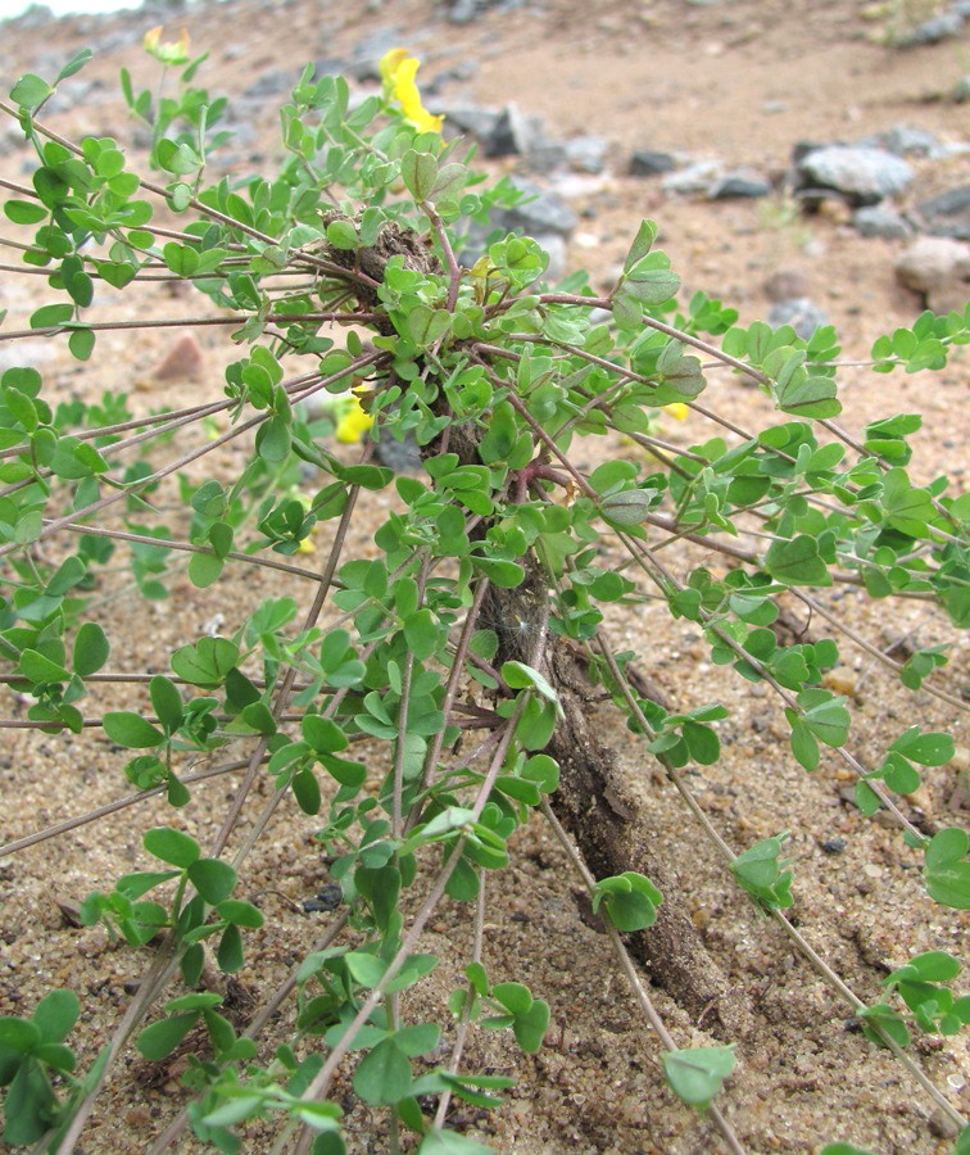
[request] Which is more close to camera, the yellow flower located at (407, 89) or the green leaf located at (765, 873)?
[reply] The green leaf
[request] Please estimate the real-world length of the yellow flower located at (407, 89), taking its longest visible dimension.
[reply] 1.4 centimetres
